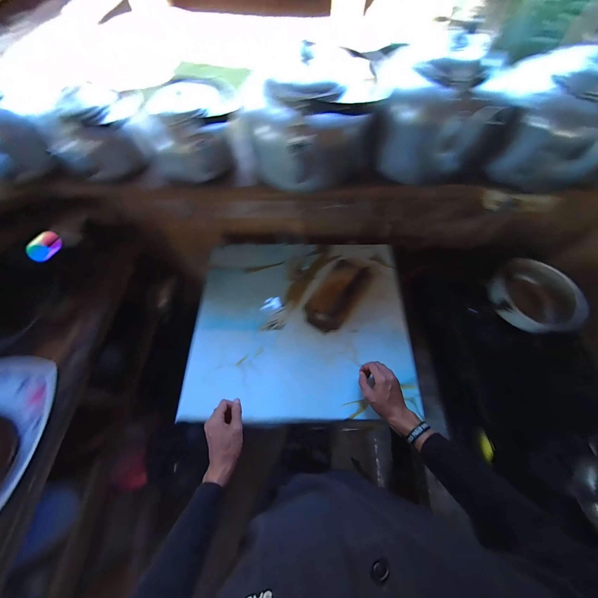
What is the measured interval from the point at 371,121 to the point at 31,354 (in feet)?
3.117

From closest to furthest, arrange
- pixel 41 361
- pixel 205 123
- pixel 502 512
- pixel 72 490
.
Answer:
pixel 502 512, pixel 205 123, pixel 41 361, pixel 72 490

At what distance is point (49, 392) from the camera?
57.2cm

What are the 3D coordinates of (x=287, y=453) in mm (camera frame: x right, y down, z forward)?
(-59, 777, 1273)

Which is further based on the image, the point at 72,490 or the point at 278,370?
the point at 72,490

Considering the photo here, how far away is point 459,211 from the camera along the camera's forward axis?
85.0cm

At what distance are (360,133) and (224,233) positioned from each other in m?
0.569

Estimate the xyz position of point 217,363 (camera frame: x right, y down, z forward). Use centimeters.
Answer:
(-20.4, 16.2, 63.3)

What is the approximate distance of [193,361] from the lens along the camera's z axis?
0.630 meters

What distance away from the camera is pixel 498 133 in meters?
0.514

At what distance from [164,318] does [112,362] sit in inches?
12.11

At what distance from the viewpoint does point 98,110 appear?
507mm

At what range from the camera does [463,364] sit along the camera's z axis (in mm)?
702

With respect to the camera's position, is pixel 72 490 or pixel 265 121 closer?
pixel 265 121

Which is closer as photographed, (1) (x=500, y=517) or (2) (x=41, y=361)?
(1) (x=500, y=517)

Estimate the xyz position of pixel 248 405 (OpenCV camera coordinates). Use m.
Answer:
(-0.123, 0.257, 0.615)

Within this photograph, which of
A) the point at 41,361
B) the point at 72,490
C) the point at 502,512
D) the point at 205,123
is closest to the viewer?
the point at 502,512

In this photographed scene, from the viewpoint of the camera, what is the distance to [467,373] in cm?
69.3

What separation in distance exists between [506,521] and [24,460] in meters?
0.895

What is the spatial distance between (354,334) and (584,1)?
240.3 cm

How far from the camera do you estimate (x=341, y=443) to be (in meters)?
1.321

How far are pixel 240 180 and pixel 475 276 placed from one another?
2.160ft

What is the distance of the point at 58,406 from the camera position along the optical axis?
571mm
